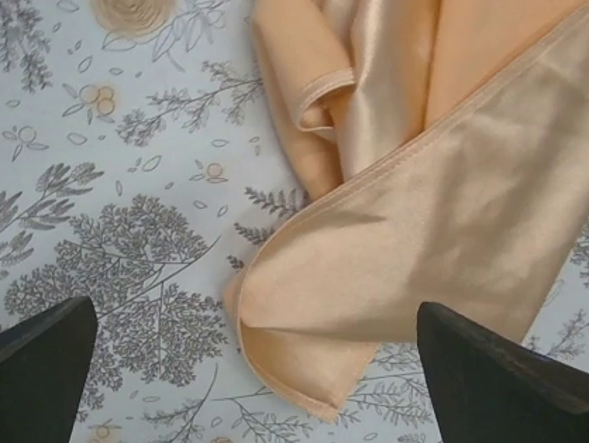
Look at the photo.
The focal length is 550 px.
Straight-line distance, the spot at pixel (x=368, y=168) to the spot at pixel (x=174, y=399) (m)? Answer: 0.164 metres.
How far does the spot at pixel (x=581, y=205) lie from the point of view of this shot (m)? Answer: 0.304 metres.
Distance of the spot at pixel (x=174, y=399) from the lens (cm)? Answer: 30.0 centimetres.
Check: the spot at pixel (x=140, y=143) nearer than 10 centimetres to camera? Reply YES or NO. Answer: NO.
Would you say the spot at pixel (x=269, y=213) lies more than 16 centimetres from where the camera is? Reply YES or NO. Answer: YES.
